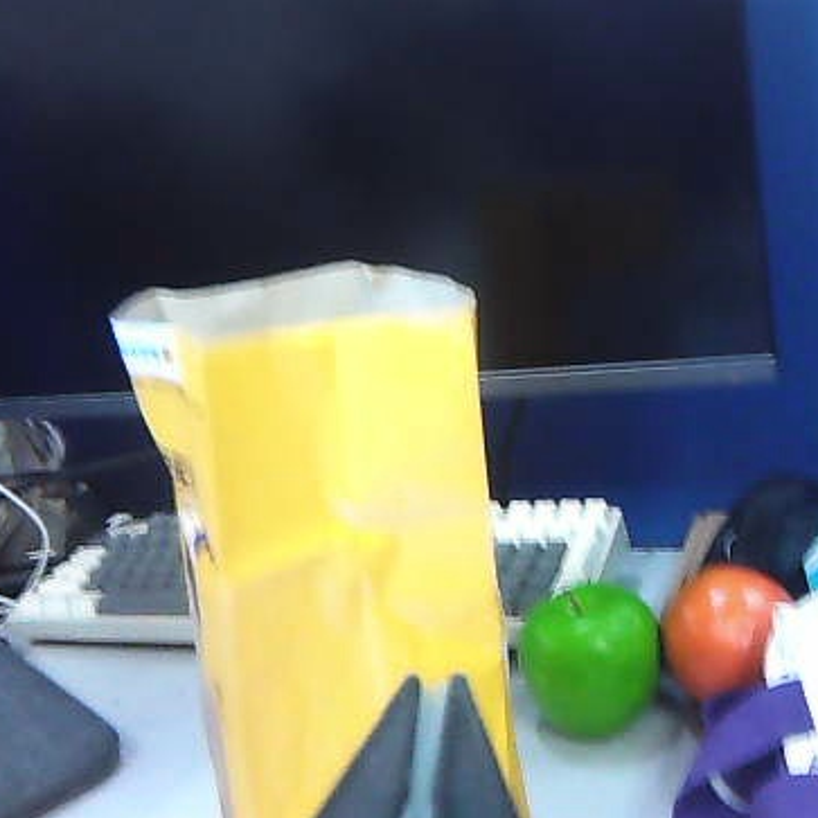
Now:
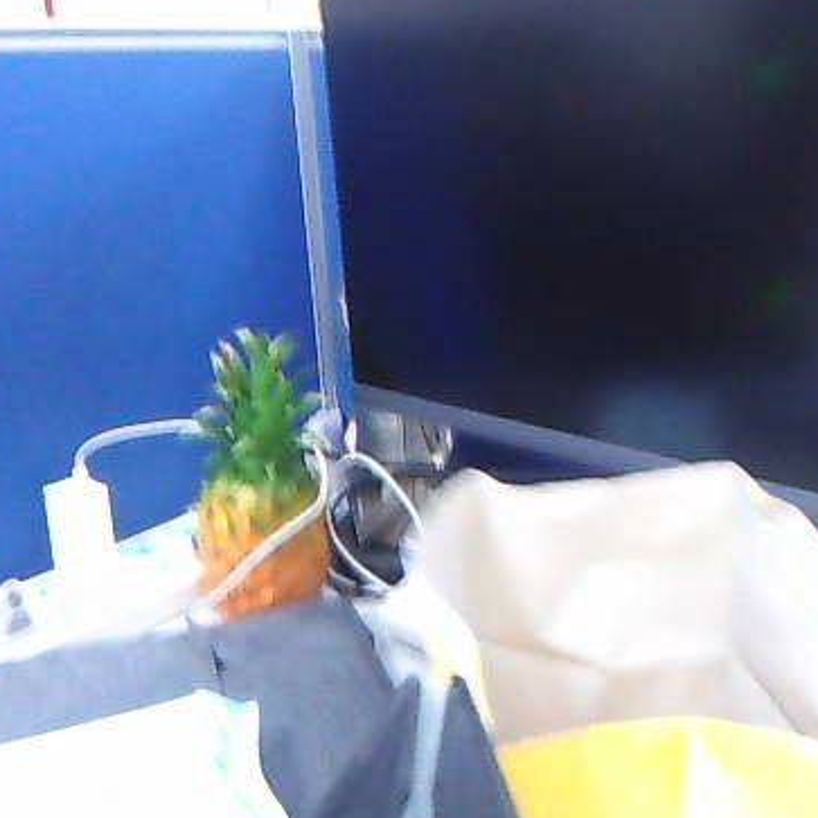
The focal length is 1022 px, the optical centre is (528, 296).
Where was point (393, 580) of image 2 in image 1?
[16, 593]
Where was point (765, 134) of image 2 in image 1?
[292, 84]
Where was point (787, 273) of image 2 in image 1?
[331, 196]
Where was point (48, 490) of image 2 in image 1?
out of view
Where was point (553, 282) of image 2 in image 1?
[135, 250]
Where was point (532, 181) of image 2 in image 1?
[100, 160]
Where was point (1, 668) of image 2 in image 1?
out of view
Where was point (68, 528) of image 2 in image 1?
out of view
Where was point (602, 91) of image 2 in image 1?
[150, 69]
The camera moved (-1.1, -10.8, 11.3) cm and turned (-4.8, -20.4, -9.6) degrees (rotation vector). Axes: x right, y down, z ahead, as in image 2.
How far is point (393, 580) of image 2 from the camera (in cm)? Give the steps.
Match in image 1: (16, 593)
Lens distortion: small
With the camera's turn undone = (16, 593) rotated by (4.8, 20.4, 9.6) degrees = (391, 426)
Shift in y = 426 - 580 = -154 px
Pixels from centre = 426 - 296 = 130 px
Depth = (focal length · move down - pixels from centre · move ahead) / shift = (1022 · (-10.8) - 130 · 11.3) / (-154) = (-11037.6 - 1469) / (-154) = -12506.6 / (-154) = 81.2 cm
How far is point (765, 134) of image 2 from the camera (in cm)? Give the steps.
Match in image 1: (292, 84)
Lens distortion: small
With the camera's turn undone = (292, 84) rotated by (4.8, 20.4, 9.6) degrees = (705, -11)
Shift in y = -11 - 134 = -145 px
Pixels from centre = -11 - 296 = -307 px
Depth = (focal length · move down - pixels from centre · move ahead) / shift = (1022 · (-10.8) - (-307) · 11.3) / (-145) = (-11037.6 - (-3469.1)) / (-145) = -7568.5 / (-145) = 52.2 cm
